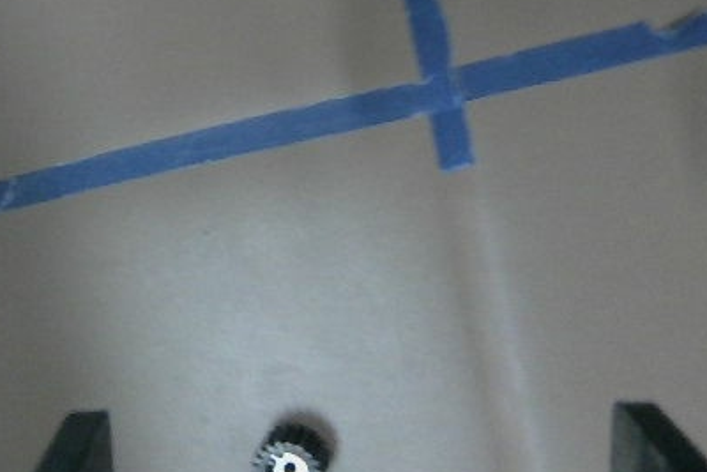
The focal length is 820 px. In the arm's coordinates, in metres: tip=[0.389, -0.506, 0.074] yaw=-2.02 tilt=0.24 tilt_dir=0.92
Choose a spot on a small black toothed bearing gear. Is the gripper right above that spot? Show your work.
Small black toothed bearing gear: pixel (294, 456)
Going straight down, the gripper lands at: (401, 310)
Error right in the picture: about -0.033 m
Error up in the picture: about -0.046 m
Picture right, in the arm's axes = (cos(yaw), sin(yaw)) = (cos(-2.02), sin(-2.02)) = (-0.434, -0.901)
Picture up, in the arm's axes = (-sin(yaw), cos(yaw)) = (0.901, -0.434)
Move = error right * picture right + error up * picture up = -0.033 * (-0.434, -0.901) + (-0.046) * (0.901, -0.434) = (-0.027, 0.050) m
Target = tip + move = (0.389, -0.506) + (-0.027, 0.050) = (0.362, -0.456) m
Distance to move = sqrt((-0.027)^2 + 0.050^2) = 0.057 m
Lined up (within 0.02 m)? 0.057 >= 0.02, so no
